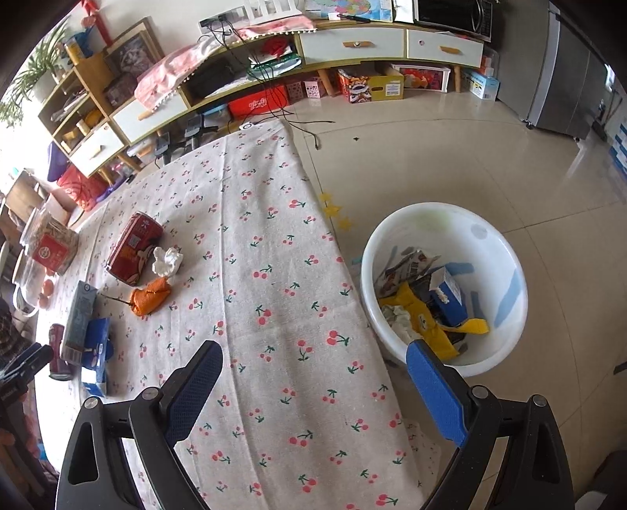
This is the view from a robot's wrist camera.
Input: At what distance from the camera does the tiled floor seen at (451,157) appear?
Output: Roughly 67 centimeters from the viewpoint.
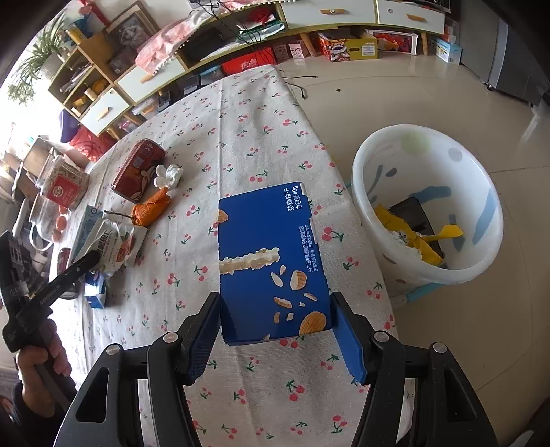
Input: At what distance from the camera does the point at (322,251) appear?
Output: Roughly 17 centimeters from the viewpoint.
